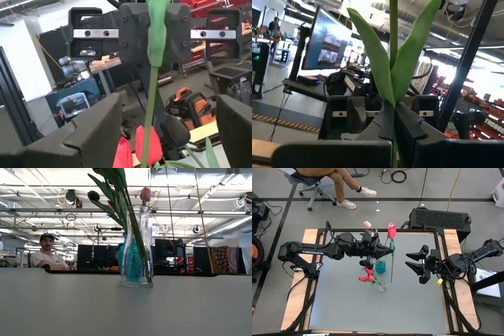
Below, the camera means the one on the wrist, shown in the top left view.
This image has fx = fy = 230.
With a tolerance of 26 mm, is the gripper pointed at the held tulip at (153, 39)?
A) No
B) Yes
B
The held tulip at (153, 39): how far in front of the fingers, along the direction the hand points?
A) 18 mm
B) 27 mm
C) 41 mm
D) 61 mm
D
